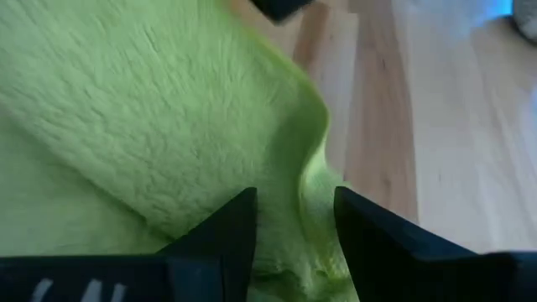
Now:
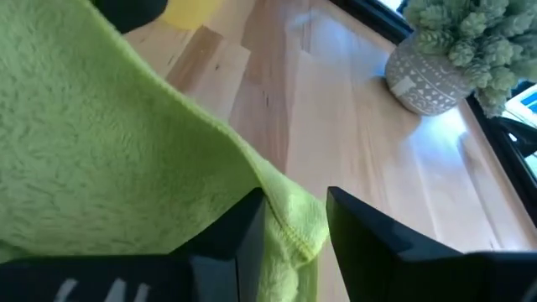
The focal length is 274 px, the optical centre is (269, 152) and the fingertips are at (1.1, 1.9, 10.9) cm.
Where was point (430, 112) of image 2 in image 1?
out of view
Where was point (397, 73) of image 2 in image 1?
[532, 7]
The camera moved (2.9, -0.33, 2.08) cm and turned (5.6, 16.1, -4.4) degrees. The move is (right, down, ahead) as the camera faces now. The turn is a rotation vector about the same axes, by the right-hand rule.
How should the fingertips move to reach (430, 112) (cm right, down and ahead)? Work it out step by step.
Same point in image 1: out of view, so can't triangulate
Depth ≈ 29.8 cm
Right of the camera = (x - centre x) * depth / focal length = (430 - 269) * 29.8 / 274 = 17.5 cm
Down from the camera = (y - centre y) * depth / focal length = (112 - 152) * 29.8 / 274 = -4.4 cm
Offset = (right, down, depth) - fingertips = (17.5, -4.4, 29.8) - (1.1, 1.9, 10.9) = (16.4, -6.3, 18.9) cm
Is that point where the fingertips would close? no
